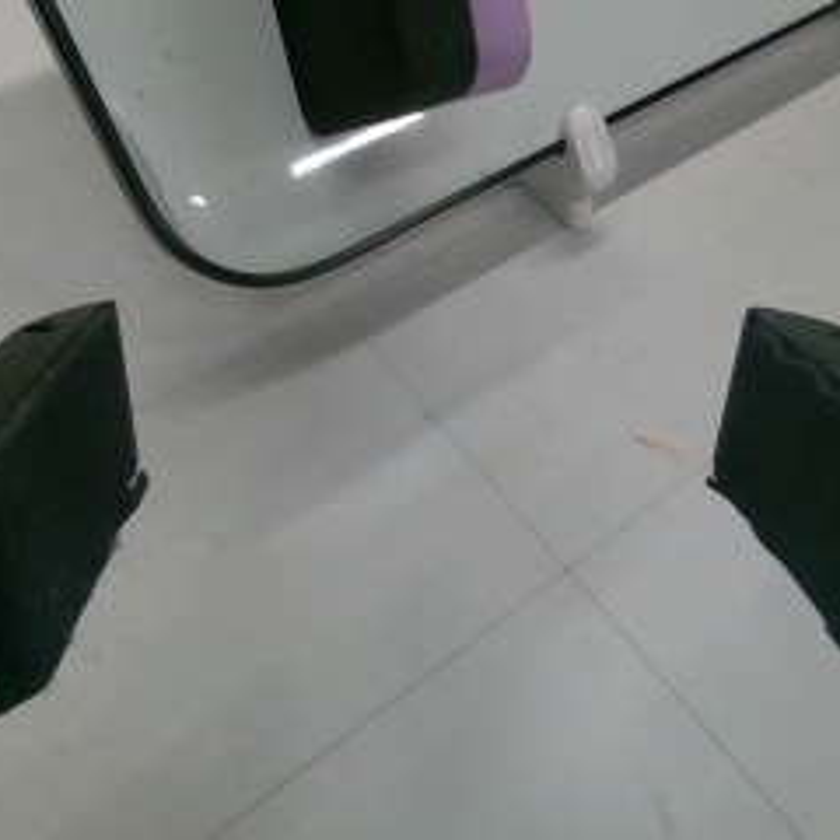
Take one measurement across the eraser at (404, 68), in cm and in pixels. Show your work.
Real size ≈ 4.7 cm
Opposite edges: (292, 68), (526, 68)
Size in the image = 526 - 292 = 234 px
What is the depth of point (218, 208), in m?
0.166
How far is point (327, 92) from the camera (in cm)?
15.1
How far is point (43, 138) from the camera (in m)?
0.238
